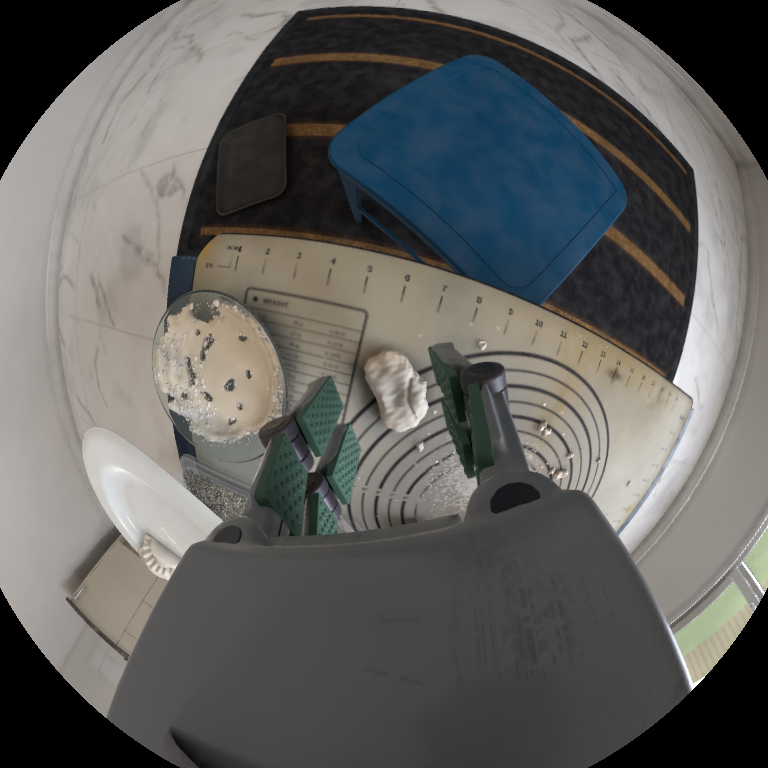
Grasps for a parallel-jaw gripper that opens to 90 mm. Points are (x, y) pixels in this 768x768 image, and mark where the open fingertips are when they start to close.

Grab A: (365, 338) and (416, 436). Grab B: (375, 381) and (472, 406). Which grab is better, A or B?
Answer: A

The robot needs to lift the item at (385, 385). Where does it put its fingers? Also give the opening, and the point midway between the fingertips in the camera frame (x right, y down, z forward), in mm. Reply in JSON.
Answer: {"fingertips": [[361, 399], [439, 374]], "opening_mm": 58, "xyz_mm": [11, 2, 182]}

